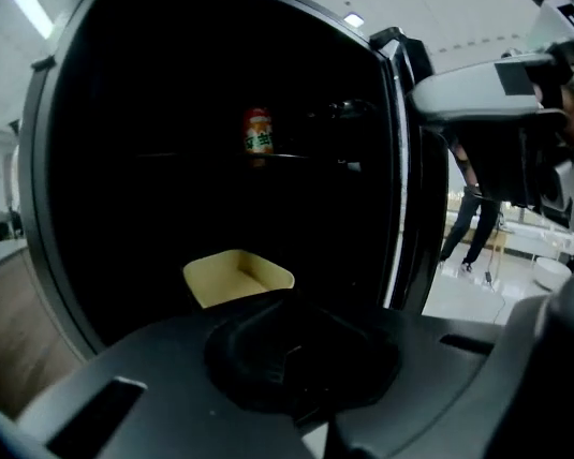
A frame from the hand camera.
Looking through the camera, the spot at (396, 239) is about 219mm away.
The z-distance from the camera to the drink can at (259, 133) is 298mm.
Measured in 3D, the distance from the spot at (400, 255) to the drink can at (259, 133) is 348mm.
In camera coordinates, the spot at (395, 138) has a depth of 176mm.
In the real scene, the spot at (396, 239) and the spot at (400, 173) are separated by 101mm, point to point.
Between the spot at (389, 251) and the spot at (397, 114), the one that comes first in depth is the spot at (397, 114).
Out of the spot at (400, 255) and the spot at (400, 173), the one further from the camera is the spot at (400, 255).
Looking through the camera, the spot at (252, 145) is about 305mm away.
